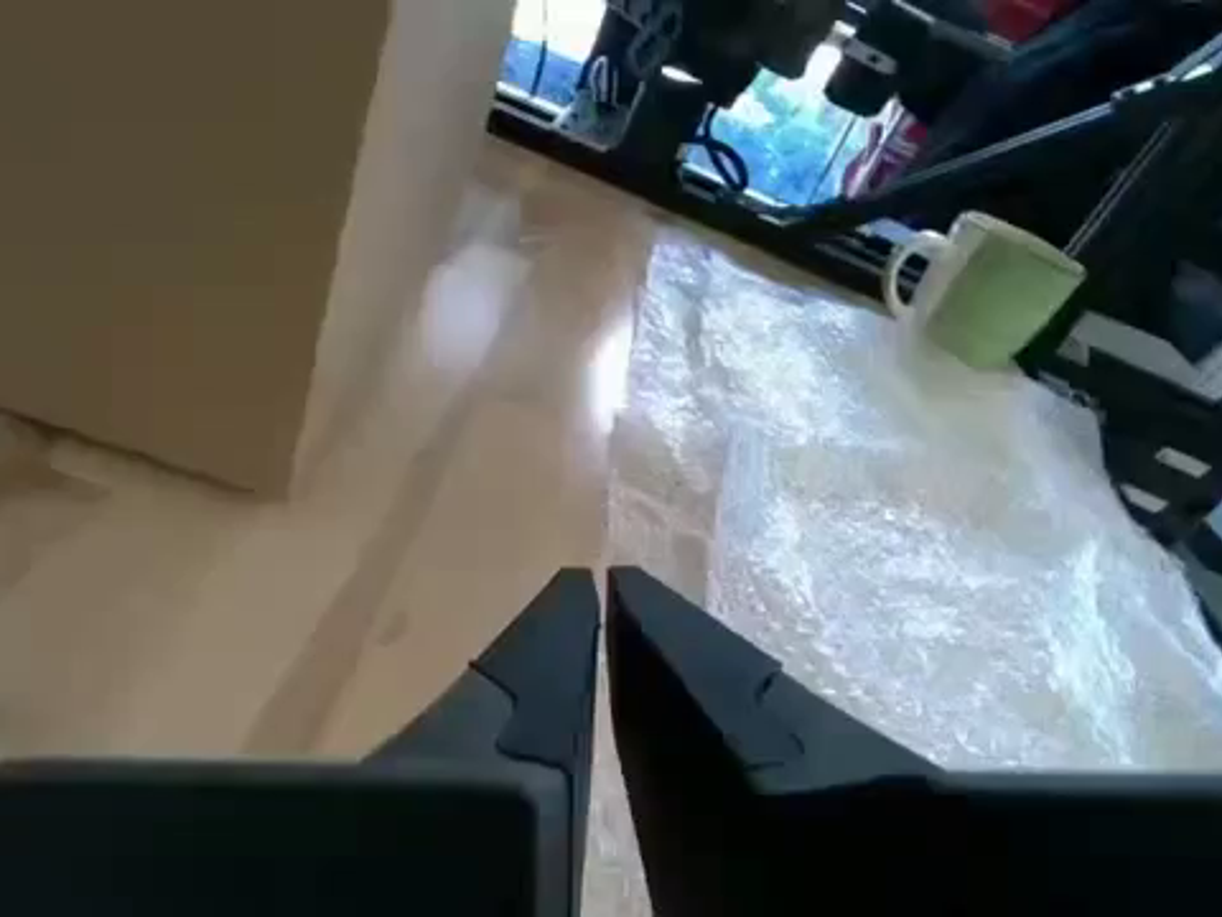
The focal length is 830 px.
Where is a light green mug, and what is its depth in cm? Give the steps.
Pixel: (996, 284)
Opposite edges: (910, 240), (1043, 326)
Size in the image = sqrt((1043 - 910)^2 + (326 - 240)^2) = 158 px
Physical size: about 10.6 cm
Distance = focal length * physical size / size in the image = 830 * 10.6 / 158 = 55.7 cm
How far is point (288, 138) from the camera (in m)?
0.196
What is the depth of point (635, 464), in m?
0.347
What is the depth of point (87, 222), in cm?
21.5
